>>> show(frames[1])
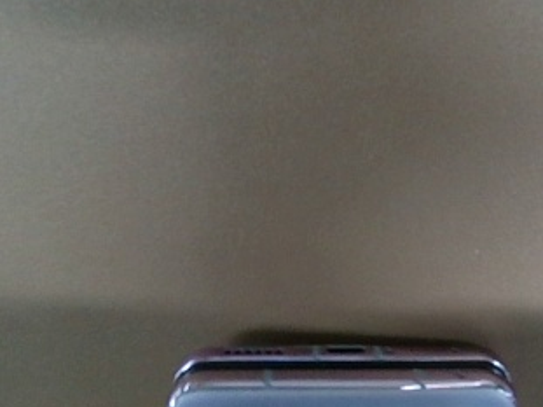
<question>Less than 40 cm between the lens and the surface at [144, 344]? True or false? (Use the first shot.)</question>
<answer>True.</answer>
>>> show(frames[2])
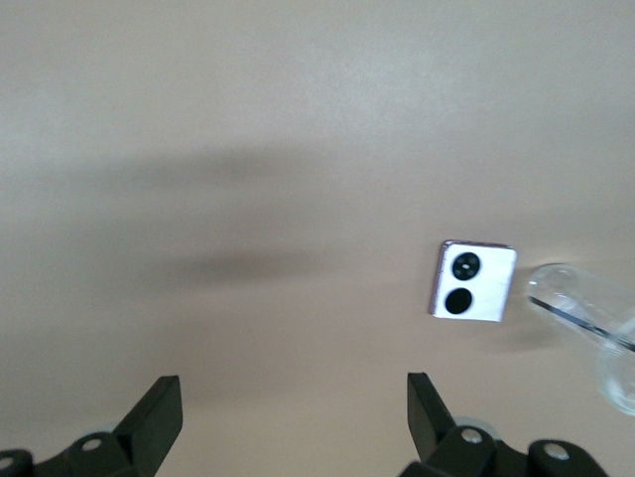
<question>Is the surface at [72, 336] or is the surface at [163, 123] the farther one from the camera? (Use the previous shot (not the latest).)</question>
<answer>The surface at [72, 336] is more distant.</answer>
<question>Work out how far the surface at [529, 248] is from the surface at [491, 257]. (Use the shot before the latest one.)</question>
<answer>Approximately 0.8 cm.</answer>
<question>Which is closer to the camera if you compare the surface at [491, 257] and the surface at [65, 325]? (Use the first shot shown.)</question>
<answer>The surface at [491, 257] sits closer.</answer>
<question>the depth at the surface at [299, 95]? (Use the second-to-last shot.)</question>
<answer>I'd estimate 13.0 cm.</answer>
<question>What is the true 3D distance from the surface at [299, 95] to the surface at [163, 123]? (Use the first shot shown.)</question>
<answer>It's about 2.8 cm.</answer>
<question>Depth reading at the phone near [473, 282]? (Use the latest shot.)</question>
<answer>Somewhere near 40.5 cm.</answer>
